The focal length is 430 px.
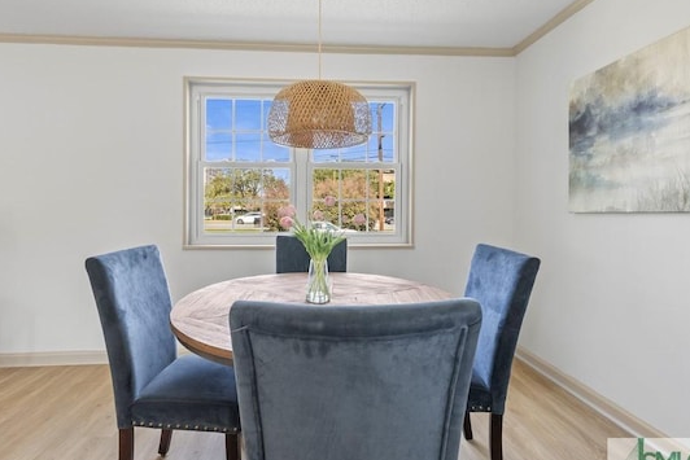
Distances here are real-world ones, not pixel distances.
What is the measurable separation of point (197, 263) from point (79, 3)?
1857 millimetres

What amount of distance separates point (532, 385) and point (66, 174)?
3555 millimetres

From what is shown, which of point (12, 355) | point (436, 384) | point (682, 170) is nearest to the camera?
point (436, 384)

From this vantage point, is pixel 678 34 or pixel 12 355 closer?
pixel 678 34

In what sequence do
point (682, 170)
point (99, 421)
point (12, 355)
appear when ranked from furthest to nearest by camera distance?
point (12, 355) → point (99, 421) → point (682, 170)

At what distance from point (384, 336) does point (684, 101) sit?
6.32 feet

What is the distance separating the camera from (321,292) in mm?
1768

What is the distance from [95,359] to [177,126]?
1824 millimetres

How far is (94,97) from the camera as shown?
301 centimetres

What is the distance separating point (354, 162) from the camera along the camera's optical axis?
3.41m

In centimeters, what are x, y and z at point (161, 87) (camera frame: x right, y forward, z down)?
(-137, 308, -106)

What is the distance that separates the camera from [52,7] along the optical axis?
2549mm

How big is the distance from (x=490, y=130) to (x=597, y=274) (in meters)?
1.40

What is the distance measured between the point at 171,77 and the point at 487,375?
2.88 metres

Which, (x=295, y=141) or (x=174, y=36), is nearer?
(x=295, y=141)

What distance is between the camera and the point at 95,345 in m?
3.09

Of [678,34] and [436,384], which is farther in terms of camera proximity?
[678,34]

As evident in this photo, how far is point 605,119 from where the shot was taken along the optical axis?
2.40m

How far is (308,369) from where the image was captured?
0.86m

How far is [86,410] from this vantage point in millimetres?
2403

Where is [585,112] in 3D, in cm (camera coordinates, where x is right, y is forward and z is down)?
(141, 255, -70)

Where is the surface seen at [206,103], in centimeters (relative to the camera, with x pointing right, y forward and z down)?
(-109, 327, -100)

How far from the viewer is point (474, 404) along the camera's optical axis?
5.40ft
